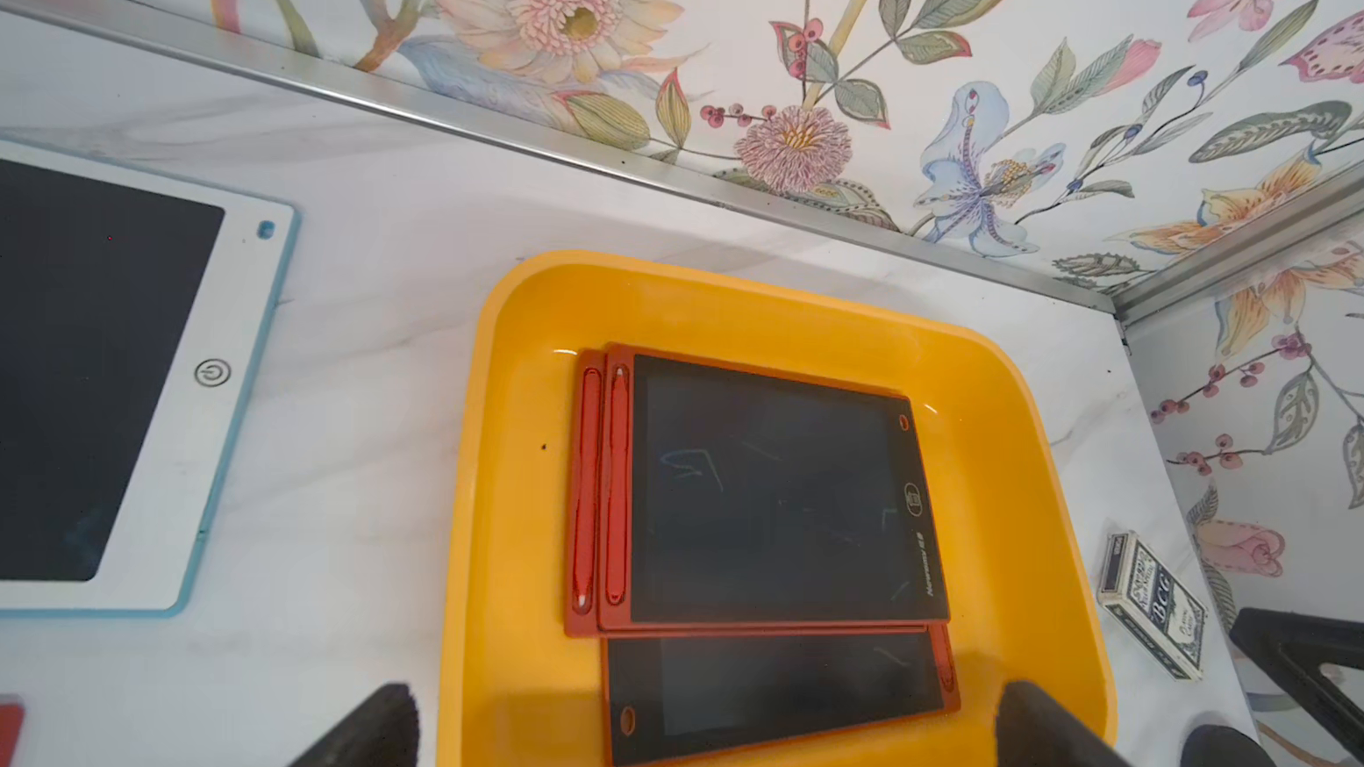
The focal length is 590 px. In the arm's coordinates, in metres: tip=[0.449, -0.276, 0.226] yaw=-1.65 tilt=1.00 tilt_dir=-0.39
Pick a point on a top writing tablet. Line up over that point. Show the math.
Top writing tablet: at (774, 491)
Spot straight below the gripper: (515, 704)
Gap right in the picture ≈ 0.128 m
Gap up in the picture ≈ 0.102 m
Picture right, in the arm's axes = (cos(yaw), sin(yaw)) = (cos(-1.65), sin(-1.65)) = (-0.079, -0.997)
Picture up, in the arm's axes = (-sin(yaw), cos(yaw)) = (0.997, -0.079)
Move = gap right × picture right + gap up × picture up = 0.128 × (-0.079, -0.997) + 0.102 × (0.997, -0.079) = (0.092, -0.136) m
Goal = tip + move = (0.449, -0.276) + (0.092, -0.136) = (0.541, -0.412) m
Length of the move = √(0.092² + (-0.136)²) = 0.164 m
Lined up before the move (within 0.02 m)? 0.164 ≥ 0.02, so no
